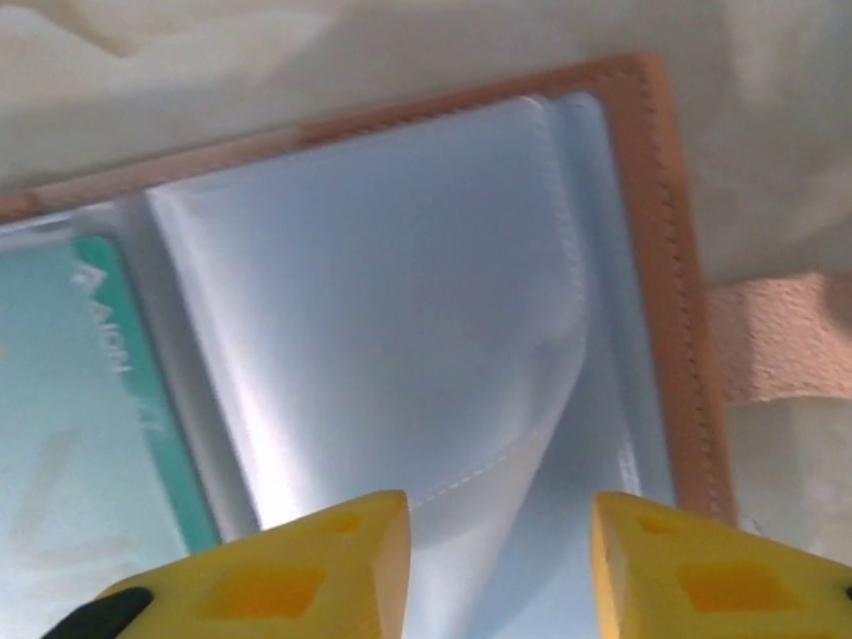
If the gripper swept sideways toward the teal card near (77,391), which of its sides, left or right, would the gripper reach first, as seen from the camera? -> Right.
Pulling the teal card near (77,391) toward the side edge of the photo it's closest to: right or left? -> Left.
